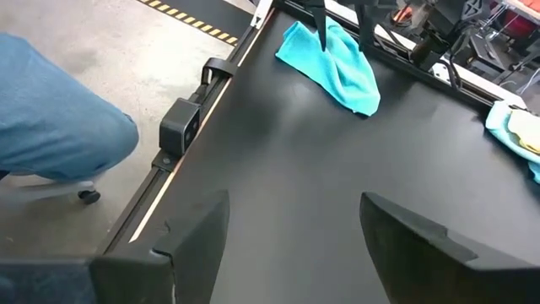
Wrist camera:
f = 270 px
Relative move from jaws to the blue towel near (336, 67)?
A. 0.100 metres to the right, 0.029 metres up, 0.394 metres forward B. 0.100 metres to the left, 0.029 metres up, 0.394 metres forward C. 0.100 metres to the left, 0.029 metres down, 0.394 metres forward D. 0.100 metres to the right, 0.029 metres down, 0.394 metres forward
Answer: A. 0.100 metres to the right, 0.029 metres up, 0.394 metres forward
